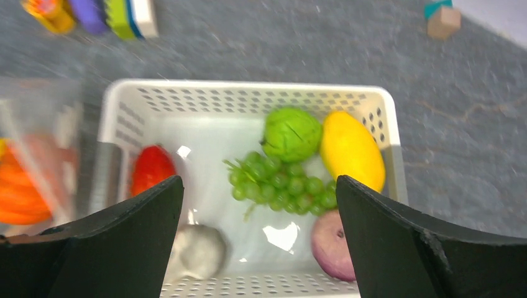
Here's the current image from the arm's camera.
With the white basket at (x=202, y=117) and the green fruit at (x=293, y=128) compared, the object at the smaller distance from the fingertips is the green fruit.
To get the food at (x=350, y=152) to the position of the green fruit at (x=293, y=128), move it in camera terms 2.3 in left, 1.0 in up and 0.3 in forward.
